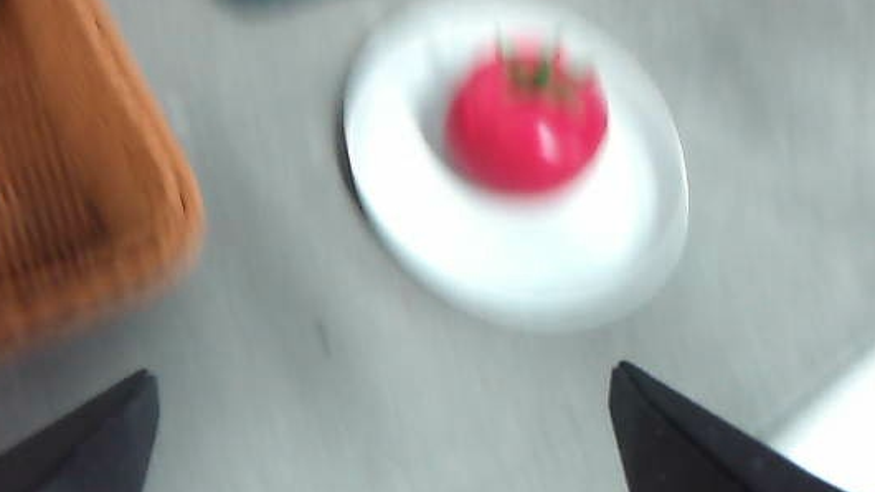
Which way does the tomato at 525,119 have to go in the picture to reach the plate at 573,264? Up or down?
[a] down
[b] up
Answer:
a
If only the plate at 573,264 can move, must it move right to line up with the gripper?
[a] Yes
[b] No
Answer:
b
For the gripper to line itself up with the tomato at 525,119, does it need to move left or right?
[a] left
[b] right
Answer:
b
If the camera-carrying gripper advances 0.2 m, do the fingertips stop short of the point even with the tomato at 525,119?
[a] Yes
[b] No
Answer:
a
